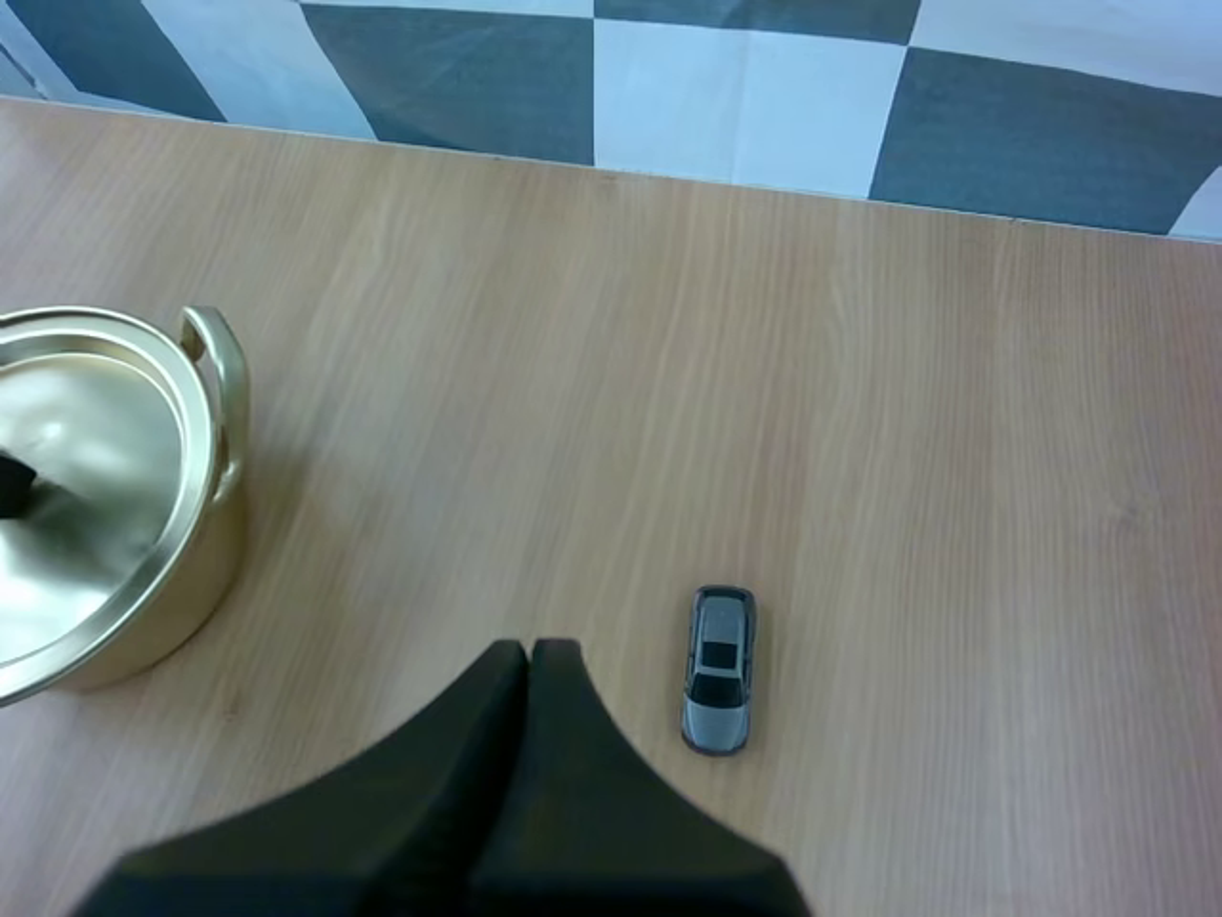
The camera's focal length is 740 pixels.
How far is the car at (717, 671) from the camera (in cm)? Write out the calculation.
Actual size: about 6.5 cm
Edges: (713, 754), (723, 588)
Size in pixels = sqrt((723 - 713)^2 + (754 - 588)^2) = 166 px
Depth = focal length * actual size / size in pixels = 740 * 6.5 / 166 = 29.0 cm
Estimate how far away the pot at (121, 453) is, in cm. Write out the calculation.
Actual size: about 15.3 cm
Edges: (125, 316), (125, 675)
Size in pixels = 675 - 316 = 359 px
Depth = focal length * actual size / size in pixels = 740 * 15.3 / 359 = 31.5 cm
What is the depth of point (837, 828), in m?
0.286
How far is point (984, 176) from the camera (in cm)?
38.6
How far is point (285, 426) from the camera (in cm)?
37.1
